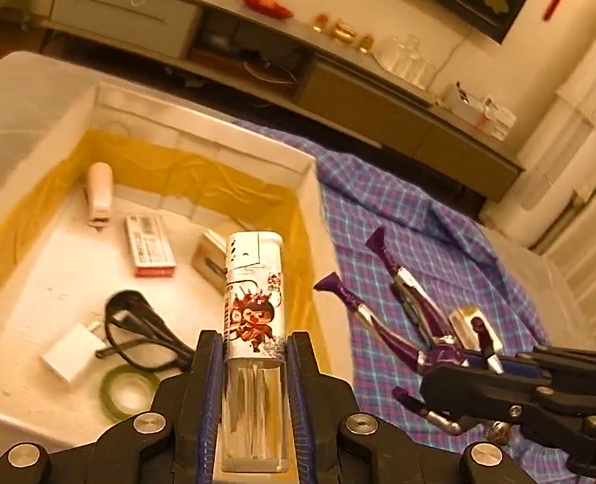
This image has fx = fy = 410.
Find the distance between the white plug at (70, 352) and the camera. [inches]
9.8 inches.
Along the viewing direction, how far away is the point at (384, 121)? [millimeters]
Somewhere near 1650 millimeters.
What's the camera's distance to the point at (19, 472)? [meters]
0.055 meters from the camera.
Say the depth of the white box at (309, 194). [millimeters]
Maybe 371 millimeters.
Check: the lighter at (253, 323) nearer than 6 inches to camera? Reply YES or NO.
YES
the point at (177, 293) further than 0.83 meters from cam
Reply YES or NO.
NO
